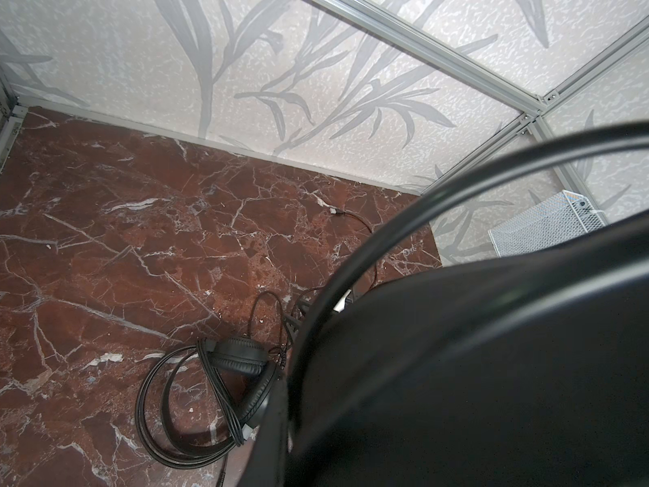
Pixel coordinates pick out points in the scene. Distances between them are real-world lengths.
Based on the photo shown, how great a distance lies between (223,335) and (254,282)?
0.123 m

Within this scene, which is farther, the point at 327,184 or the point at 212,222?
the point at 327,184

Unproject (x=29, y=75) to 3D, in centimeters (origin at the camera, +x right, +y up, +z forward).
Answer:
(-59.8, 31.7, 49.2)

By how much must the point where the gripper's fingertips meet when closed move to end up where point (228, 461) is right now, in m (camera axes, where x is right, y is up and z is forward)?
(-0.150, -0.289, 0.347)

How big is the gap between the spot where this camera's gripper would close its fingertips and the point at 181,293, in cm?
50.1

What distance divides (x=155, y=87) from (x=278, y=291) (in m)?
0.502

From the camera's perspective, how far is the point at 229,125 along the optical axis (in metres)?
0.682

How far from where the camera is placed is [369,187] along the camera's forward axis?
3.030ft

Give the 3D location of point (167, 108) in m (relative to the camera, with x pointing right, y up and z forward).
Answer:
(-0.373, 0.299, 0.609)

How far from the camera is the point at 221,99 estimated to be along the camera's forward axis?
61.8 cm

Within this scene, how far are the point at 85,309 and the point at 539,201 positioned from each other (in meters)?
1.061

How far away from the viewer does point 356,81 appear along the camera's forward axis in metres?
0.649

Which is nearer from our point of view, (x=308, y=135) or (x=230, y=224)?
(x=230, y=224)

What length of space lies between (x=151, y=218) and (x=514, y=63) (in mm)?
880

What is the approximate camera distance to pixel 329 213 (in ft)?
2.587

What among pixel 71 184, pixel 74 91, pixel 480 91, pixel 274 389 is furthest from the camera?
pixel 480 91

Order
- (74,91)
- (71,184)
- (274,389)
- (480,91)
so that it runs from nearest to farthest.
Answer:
(274,389)
(71,184)
(74,91)
(480,91)

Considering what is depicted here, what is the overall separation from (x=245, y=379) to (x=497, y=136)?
926mm

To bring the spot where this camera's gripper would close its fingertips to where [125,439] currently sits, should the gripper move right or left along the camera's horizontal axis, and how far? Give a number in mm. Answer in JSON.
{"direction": "left", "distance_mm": 299}

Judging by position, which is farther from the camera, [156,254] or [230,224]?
[230,224]

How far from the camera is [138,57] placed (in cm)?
50.7

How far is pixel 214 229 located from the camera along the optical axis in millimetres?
599

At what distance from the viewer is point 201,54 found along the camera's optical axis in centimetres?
52.9

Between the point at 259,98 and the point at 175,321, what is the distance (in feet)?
1.641

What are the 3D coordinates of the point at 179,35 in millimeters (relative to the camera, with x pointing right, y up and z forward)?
(-278, 370, 491)

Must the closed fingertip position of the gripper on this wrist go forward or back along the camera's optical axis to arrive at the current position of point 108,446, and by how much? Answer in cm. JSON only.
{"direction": "forward", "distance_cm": 28.6}

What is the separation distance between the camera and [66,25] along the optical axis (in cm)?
44.1
